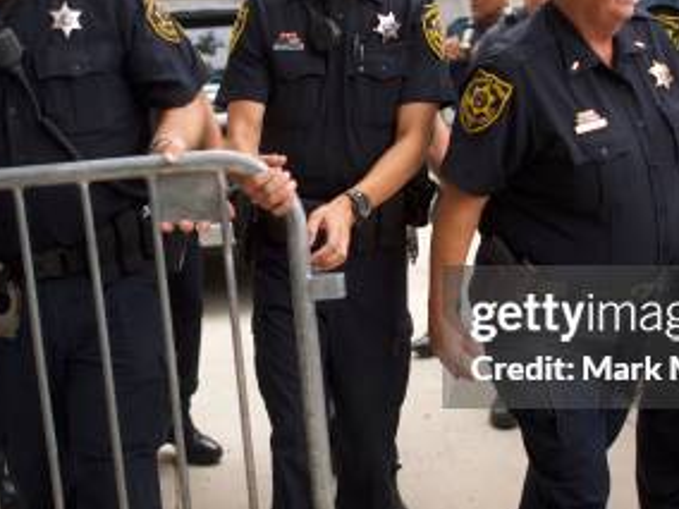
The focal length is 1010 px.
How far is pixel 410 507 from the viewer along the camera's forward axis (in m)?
3.82

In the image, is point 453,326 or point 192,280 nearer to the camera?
point 453,326

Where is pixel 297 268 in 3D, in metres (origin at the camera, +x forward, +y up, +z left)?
(2.39, -0.03, 0.10)

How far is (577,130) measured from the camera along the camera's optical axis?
2.46 meters

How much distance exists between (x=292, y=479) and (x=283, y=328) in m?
0.40

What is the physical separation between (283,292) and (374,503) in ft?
2.23

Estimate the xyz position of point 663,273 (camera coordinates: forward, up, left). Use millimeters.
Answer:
(2678, -47, -846)

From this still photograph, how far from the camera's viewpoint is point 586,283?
8.46 feet

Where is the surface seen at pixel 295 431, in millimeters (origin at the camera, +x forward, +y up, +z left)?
(2759, -472, 120)

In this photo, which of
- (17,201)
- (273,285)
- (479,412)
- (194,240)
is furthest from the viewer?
(479,412)

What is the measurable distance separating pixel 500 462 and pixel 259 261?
1791 mm

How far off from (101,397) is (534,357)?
109 cm

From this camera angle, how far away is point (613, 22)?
2543 mm

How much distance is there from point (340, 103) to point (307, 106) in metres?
0.10

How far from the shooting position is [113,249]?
2.53 metres

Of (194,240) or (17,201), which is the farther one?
(194,240)

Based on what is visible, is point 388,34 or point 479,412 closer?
point 388,34

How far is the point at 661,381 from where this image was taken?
2854 mm

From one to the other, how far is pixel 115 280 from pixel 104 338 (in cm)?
18

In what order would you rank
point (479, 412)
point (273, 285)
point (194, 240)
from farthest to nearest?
point (479, 412), point (194, 240), point (273, 285)

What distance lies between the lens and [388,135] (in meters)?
2.90

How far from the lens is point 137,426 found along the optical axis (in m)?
2.57

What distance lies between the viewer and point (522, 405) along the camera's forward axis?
102 inches
